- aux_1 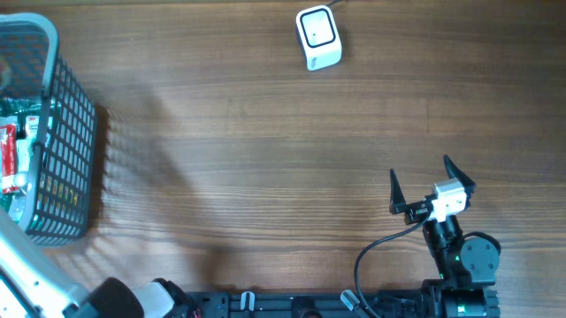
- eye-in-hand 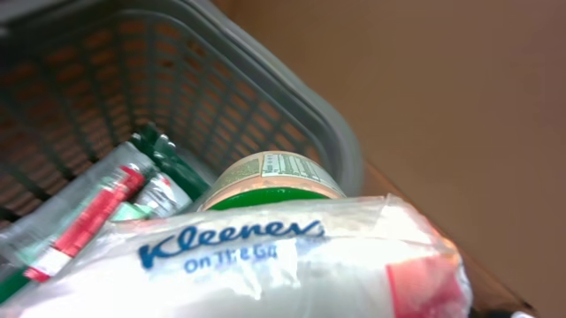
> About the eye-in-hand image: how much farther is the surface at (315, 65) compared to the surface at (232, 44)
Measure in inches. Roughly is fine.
12 inches
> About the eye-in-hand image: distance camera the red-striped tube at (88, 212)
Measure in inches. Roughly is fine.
14 inches
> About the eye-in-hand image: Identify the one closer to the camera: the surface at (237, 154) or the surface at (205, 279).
the surface at (205, 279)
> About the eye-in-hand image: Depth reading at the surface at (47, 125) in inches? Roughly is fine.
12 inches
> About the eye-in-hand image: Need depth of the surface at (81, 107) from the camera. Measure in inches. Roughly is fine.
12 inches
